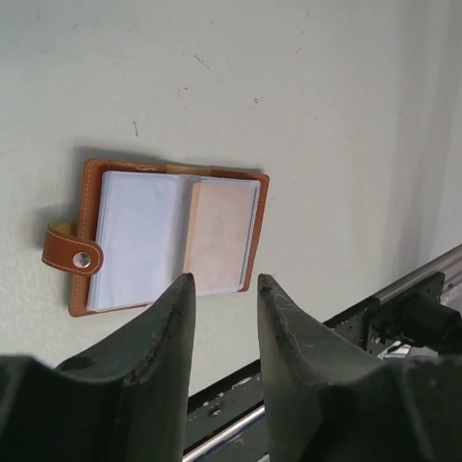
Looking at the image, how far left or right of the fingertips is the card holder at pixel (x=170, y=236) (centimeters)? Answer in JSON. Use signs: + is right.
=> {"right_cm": -4.0}
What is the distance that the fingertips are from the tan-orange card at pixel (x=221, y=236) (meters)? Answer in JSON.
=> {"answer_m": 0.178}
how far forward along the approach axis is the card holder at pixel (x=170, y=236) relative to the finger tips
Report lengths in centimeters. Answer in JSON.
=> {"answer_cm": 10.5}
